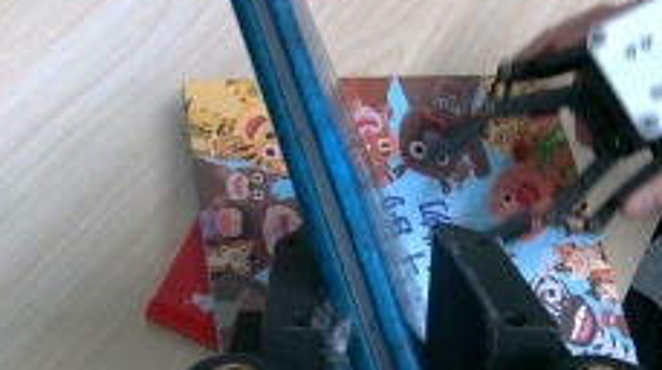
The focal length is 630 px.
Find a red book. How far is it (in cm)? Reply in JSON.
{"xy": [180, 296], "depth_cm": 34.6}
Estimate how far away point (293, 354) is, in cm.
7.8
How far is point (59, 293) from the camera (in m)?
0.337
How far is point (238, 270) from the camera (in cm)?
33.8
